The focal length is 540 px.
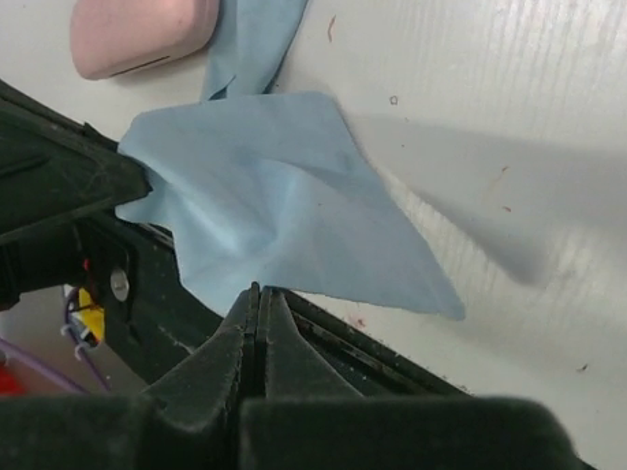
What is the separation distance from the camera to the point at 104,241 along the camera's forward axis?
0.444 meters

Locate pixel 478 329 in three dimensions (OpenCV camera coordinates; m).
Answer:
(0.071, 0.041, 0.234)

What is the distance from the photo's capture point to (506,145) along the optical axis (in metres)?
0.213

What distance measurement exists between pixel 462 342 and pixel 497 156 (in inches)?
3.24

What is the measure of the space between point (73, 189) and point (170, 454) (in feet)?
0.551

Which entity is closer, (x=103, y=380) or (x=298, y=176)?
(x=298, y=176)

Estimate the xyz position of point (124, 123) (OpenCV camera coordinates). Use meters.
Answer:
(-0.147, -0.087, 0.408)

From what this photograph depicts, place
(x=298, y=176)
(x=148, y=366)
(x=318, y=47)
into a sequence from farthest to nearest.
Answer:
(x=148, y=366)
(x=318, y=47)
(x=298, y=176)

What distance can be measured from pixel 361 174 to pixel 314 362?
166 millimetres

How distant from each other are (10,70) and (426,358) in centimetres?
54.8

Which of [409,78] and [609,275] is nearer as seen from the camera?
[609,275]

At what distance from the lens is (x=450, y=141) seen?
229 mm

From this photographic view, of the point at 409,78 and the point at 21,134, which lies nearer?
the point at 21,134

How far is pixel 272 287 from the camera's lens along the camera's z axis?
0.145 meters

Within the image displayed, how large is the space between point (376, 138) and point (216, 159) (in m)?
0.087

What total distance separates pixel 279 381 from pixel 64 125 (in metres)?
0.152

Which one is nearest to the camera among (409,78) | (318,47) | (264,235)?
(264,235)

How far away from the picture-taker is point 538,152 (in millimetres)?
206

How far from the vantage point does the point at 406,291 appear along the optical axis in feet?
0.622

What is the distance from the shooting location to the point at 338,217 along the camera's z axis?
19.2 centimetres

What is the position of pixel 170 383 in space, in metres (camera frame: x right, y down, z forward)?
(-0.023, 0.023, 0.083)

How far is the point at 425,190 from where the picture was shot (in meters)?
0.241

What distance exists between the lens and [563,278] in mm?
207
